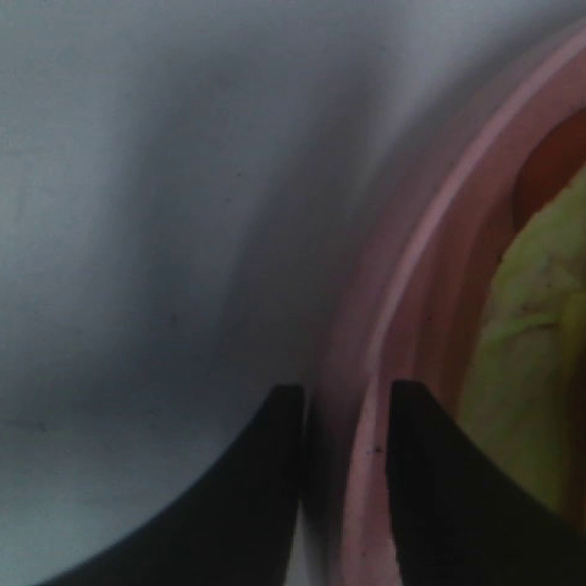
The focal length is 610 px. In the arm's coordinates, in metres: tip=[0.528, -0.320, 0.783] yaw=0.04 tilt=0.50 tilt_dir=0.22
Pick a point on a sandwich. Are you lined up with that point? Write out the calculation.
Sandwich: pixel (542, 319)
Spot straight below the gripper: (298, 382)
Offset right in the image ≈ 0.049 m
Offset up in the image ≈ 0.016 m
Image right, in the arm's axes = (cos(yaw), sin(yaw)) = (cos(0.04), sin(0.04)) = (0.999, 0.040)
Image up, in the arm's axes = (-sin(yaw), cos(yaw)) = (-0.040, 0.999)
Move = offset right × image right + offset up × image up = 0.049 × (0.999, 0.040) + 0.016 × (-0.040, 0.999) = (0.048, 0.018) m
New position = tip + move = (0.528, -0.320) + (0.048, 0.018) = (0.576, -0.302) m
Distance to move = √(0.048² + 0.018²) = 0.051 m
Lined up (within 0.02 m)? 0.051 ≥ 0.02, so no
